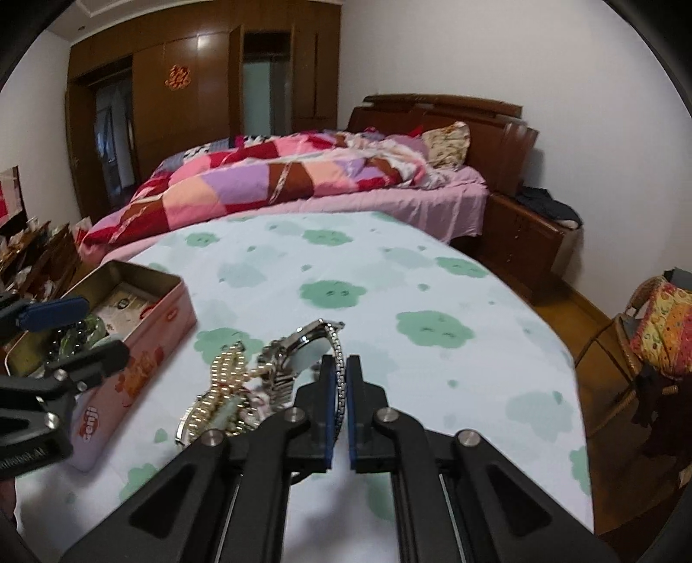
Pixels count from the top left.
The surface at (x=424, y=127) or the surface at (x=469, y=150), farther from camera?
the surface at (x=424, y=127)
The surface at (x=206, y=300) or the surface at (x=366, y=366), farther from camera?
the surface at (x=206, y=300)
The surface at (x=184, y=166) or the surface at (x=280, y=470), farther from camera?
the surface at (x=184, y=166)
Depth estimate for the surface at (x=228, y=177), please.
836 mm
I'd like to know the distance between the surface at (x=366, y=366) and the surface at (x=228, y=177).
900 mm
Tell me how far it is between the surface at (x=424, y=127) and the surface at (x=280, y=470).
2128 mm
